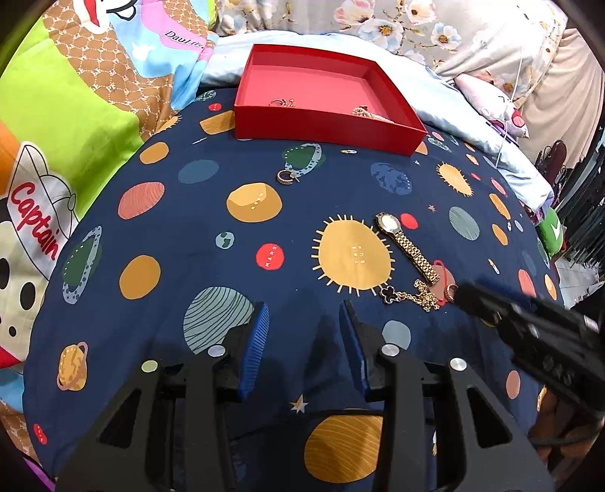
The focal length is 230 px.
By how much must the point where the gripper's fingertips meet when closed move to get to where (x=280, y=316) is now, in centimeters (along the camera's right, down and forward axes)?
(-1.3, 0.9, 0.9)

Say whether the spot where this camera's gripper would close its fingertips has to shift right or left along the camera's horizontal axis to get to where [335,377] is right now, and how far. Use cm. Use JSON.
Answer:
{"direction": "right", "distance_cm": 2.0}

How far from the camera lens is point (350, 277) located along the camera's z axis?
0.16 m

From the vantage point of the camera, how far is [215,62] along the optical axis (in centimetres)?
35.0

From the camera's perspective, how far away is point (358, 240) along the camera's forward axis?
184 mm

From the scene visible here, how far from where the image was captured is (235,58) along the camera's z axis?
37.0 cm

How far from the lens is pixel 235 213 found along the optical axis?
178mm

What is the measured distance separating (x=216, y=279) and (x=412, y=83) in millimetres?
849

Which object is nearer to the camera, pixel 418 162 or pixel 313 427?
pixel 313 427

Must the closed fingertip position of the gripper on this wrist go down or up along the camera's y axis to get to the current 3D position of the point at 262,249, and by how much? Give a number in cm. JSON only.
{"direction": "up", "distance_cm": 3.2}

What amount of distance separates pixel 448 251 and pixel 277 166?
0.19m

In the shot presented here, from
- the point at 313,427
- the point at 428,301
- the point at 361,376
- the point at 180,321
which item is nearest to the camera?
the point at 361,376

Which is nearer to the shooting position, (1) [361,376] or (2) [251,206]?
(1) [361,376]

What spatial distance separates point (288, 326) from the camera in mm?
137

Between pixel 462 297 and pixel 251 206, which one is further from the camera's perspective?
pixel 251 206

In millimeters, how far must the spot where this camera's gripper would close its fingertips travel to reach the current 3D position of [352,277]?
50

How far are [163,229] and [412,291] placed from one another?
200 millimetres

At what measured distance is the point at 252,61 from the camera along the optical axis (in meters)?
0.32

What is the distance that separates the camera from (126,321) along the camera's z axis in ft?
0.37

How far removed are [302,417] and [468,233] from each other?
0.811 feet

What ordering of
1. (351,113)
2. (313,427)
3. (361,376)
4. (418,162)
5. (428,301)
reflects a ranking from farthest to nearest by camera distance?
(351,113) > (418,162) > (428,301) > (313,427) > (361,376)

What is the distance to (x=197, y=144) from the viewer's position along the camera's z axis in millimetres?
228

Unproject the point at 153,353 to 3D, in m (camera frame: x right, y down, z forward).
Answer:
(-0.090, 0.065, 0.108)

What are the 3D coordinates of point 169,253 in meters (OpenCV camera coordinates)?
(-0.096, 0.006, 0.148)

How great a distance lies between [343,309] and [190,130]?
10.90 inches

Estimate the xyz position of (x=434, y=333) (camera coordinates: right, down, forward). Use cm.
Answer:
(10.0, 6.6, 14.6)

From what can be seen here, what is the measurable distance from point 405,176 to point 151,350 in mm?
296
